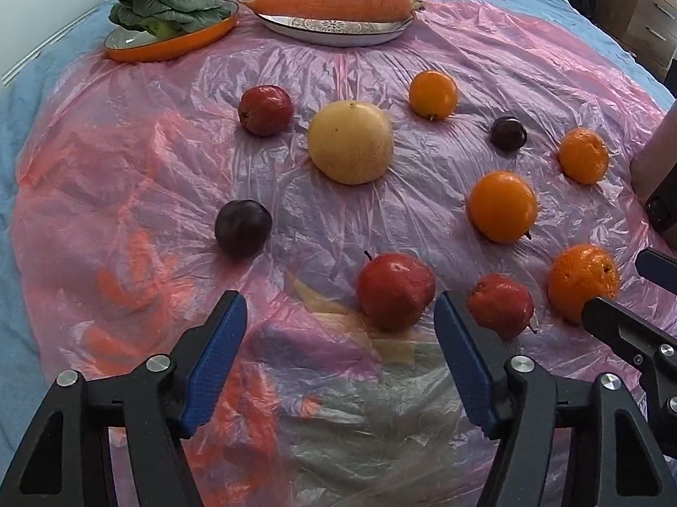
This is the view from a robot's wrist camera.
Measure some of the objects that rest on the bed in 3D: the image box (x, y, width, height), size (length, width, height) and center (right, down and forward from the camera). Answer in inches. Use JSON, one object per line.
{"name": "red apple", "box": [357, 253, 79, 79], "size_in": [1.2, 1.1, 0.7], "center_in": [0.9, 0.7, 5.6]}

